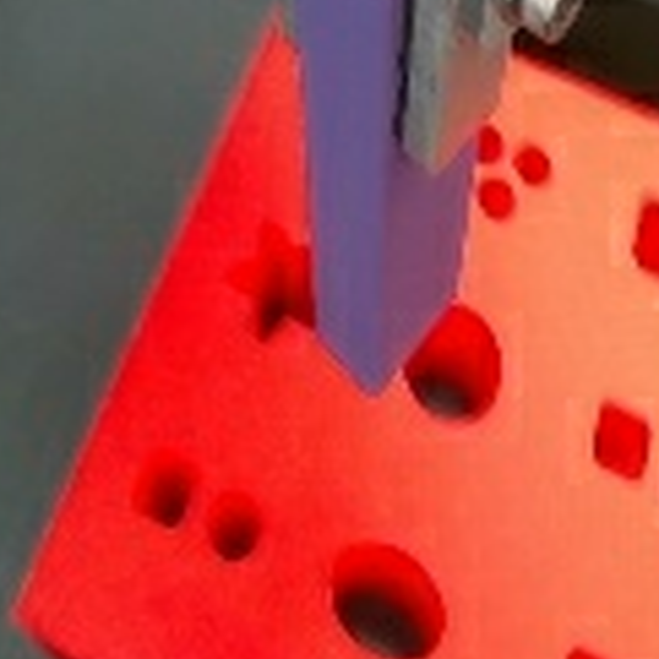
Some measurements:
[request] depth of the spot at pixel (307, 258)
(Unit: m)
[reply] About 0.320m
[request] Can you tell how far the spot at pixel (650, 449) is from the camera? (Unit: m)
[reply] About 0.297m
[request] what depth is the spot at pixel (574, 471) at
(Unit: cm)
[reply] About 29.4cm
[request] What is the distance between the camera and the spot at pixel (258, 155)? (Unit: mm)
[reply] About 331mm
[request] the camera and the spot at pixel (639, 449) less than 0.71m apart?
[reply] Yep
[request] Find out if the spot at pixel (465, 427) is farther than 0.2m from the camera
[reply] Yep
